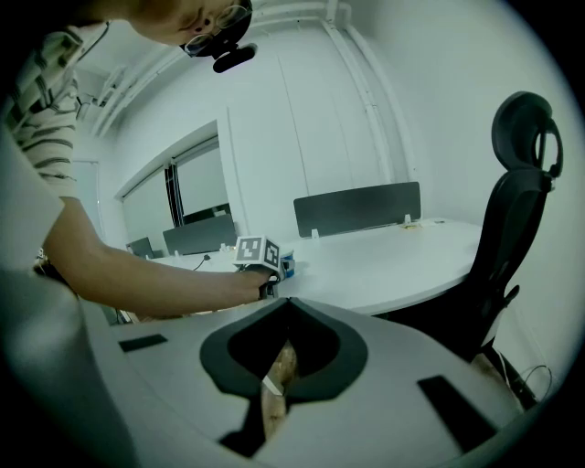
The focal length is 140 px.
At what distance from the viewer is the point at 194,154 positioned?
109.4cm

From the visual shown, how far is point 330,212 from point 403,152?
683mm

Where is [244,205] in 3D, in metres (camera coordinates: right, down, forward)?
(-0.330, -0.177, 0.944)

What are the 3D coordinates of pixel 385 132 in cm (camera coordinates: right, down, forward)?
(60.7, -62.9, 68.6)

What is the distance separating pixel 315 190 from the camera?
0.871 meters

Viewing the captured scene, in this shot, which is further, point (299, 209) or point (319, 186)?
point (319, 186)

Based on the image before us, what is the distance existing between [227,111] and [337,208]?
1087 mm

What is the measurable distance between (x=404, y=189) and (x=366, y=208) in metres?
0.273

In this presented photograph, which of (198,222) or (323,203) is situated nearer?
(323,203)

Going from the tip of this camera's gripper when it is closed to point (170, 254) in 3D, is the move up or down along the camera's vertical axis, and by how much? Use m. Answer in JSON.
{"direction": "down", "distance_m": 0.172}

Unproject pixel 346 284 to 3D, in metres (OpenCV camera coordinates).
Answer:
(0.146, 0.144, 0.338)

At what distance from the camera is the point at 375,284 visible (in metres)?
0.305

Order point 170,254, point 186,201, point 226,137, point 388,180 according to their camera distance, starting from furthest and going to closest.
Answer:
1. point 186,201
2. point 170,254
3. point 226,137
4. point 388,180

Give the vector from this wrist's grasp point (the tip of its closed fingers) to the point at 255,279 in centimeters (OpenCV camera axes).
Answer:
(-6.4, 4.4, 15.7)

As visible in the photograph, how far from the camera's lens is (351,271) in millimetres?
393

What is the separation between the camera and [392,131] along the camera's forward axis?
2.320 ft

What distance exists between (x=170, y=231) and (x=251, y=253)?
119.9 cm

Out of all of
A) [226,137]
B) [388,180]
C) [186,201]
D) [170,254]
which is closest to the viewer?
[388,180]

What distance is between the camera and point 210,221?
0.906 metres

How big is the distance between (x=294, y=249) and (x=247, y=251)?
44.8 centimetres

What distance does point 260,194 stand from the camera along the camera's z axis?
915mm

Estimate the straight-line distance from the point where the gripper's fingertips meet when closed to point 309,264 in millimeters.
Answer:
409

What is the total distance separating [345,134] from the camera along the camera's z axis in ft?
2.548

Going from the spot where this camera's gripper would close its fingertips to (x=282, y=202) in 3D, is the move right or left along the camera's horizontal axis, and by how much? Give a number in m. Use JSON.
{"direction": "left", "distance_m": 0.049}

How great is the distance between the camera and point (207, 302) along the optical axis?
7.57 inches

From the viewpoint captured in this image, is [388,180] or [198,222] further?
[198,222]

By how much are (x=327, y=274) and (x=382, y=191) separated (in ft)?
2.044
